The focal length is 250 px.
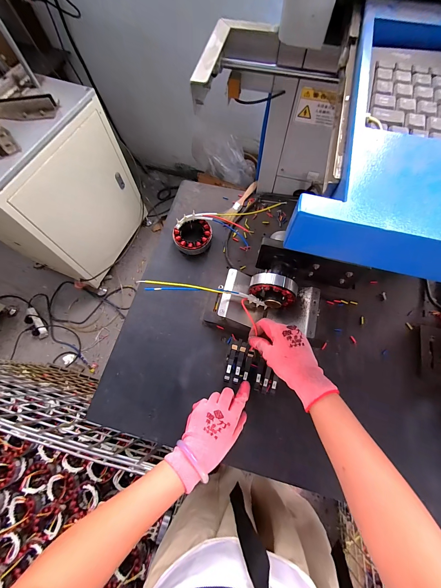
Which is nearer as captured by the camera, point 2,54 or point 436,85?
point 436,85

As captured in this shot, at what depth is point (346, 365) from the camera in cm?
48.9

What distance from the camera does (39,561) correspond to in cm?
28.3

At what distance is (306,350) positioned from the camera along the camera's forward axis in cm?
35.9

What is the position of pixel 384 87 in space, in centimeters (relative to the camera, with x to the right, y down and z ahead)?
(16.2, -20.4, 24.5)

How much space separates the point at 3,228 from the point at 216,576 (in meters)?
1.36

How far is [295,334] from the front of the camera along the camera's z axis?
36.7cm

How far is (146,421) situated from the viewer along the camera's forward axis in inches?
18.06

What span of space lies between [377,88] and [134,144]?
5.717 ft

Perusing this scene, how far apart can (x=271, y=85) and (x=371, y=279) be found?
42.8 cm

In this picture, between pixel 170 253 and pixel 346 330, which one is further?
pixel 170 253

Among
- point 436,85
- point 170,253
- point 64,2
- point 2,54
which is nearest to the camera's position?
point 436,85

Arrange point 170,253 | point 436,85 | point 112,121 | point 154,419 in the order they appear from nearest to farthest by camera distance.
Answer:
point 436,85, point 154,419, point 170,253, point 112,121

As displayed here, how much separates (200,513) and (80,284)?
123.1cm

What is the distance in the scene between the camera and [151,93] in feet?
5.05

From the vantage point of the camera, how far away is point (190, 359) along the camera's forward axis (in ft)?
1.64

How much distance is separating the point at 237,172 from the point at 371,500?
128.4cm

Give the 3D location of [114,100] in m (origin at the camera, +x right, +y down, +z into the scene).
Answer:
(-0.615, -1.129, 1.444)

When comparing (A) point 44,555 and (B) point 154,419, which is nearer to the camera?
(A) point 44,555

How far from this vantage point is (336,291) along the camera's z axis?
53.2cm

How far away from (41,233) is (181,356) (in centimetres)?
79.4

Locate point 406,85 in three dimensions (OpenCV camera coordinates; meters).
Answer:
(0.183, -0.205, 0.244)

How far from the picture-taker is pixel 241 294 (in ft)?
1.51
